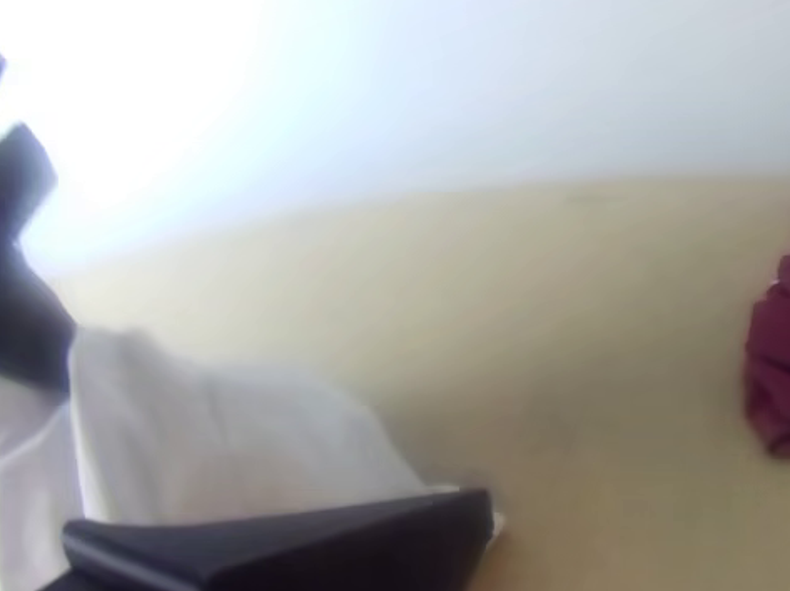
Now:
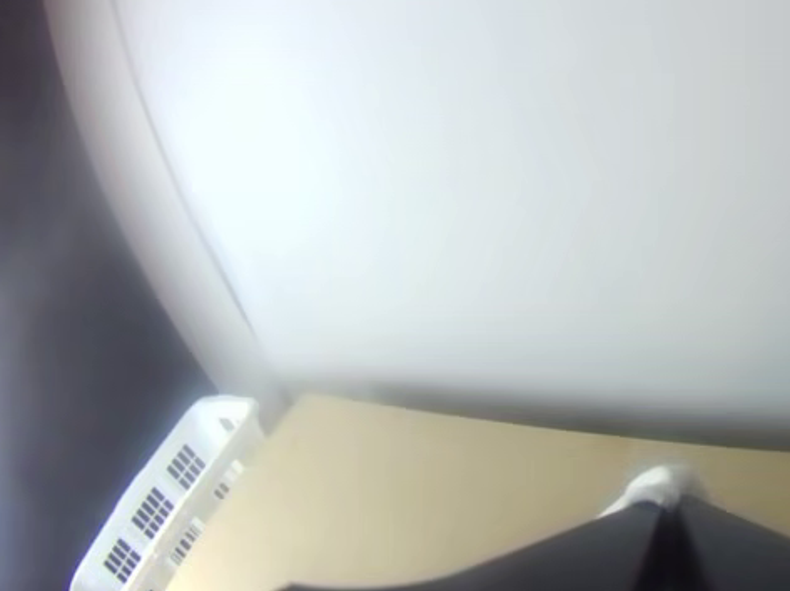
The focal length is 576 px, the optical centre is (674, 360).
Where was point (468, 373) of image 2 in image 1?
[195, 226]
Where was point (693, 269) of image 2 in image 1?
[387, 38]
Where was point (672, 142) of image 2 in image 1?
out of view
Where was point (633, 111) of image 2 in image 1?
out of view
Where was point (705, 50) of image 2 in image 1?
out of view
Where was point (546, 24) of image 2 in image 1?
out of view
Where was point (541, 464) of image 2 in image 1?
[234, 250]
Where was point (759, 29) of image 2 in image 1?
out of view
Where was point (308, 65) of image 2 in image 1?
out of view
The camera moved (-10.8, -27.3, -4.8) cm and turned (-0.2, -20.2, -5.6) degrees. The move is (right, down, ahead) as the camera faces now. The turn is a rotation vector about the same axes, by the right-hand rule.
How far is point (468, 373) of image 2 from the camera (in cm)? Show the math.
Same point in image 1: (195, 226)
Lens distortion: too large to triangulate
Depth by eye ≈ 84.8 cm
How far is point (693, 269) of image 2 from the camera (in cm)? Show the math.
Same point in image 1: (387, 38)
Lens distortion: too large to triangulate
Depth by eye ≈ 60.9 cm
